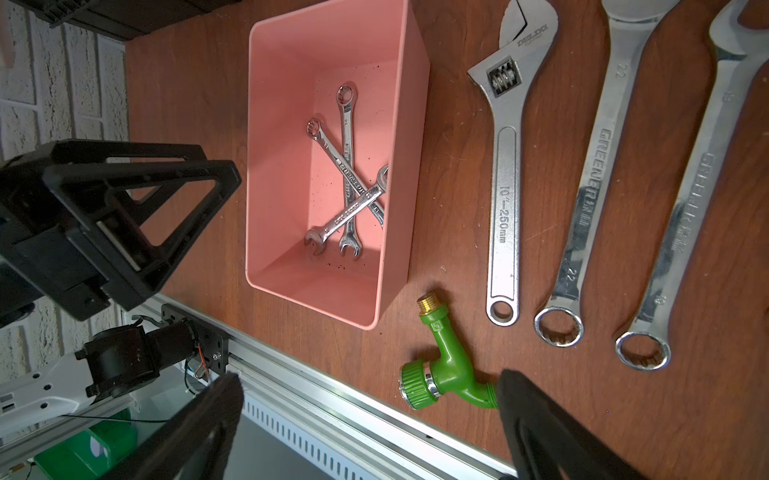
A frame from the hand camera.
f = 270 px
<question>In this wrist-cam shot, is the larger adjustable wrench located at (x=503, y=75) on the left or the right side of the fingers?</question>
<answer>right</answer>
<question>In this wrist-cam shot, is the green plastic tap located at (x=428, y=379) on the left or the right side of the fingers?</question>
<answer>right</answer>
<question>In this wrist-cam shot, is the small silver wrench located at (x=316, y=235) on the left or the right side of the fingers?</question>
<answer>left</answer>
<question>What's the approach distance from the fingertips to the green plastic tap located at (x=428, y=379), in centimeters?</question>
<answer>around 10 centimeters</answer>
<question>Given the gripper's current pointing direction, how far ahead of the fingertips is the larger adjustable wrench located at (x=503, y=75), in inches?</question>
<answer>around 7 inches</answer>
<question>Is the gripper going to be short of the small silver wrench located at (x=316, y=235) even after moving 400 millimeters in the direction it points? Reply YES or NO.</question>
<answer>NO</answer>
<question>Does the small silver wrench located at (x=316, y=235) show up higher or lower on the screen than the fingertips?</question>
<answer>higher</answer>
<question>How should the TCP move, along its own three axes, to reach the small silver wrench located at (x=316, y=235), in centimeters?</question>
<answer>left: 7 centimeters, down: 6 centimeters, forward: 23 centimeters</answer>
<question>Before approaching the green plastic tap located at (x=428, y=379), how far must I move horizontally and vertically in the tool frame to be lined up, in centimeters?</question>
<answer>right: 5 centimeters, down: 13 centimeters</answer>
